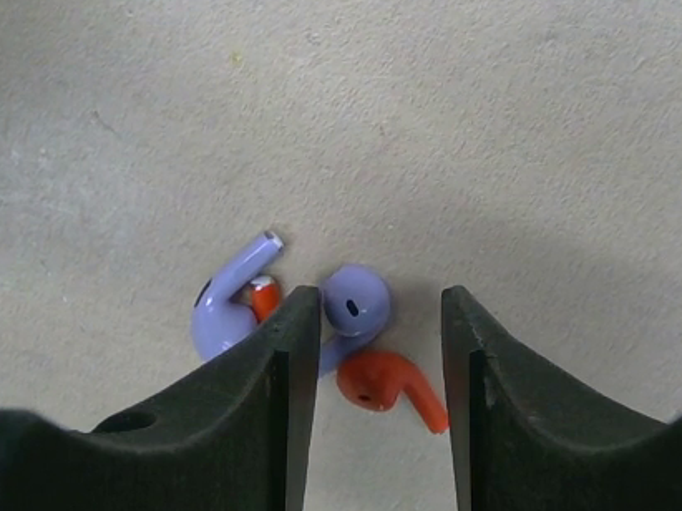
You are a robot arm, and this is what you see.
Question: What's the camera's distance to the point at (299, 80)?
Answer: ~141 millimetres.

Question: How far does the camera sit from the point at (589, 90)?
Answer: ~141 millimetres.

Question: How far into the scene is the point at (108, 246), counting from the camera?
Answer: ~155 millimetres.

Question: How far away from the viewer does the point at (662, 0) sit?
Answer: ~134 millimetres.

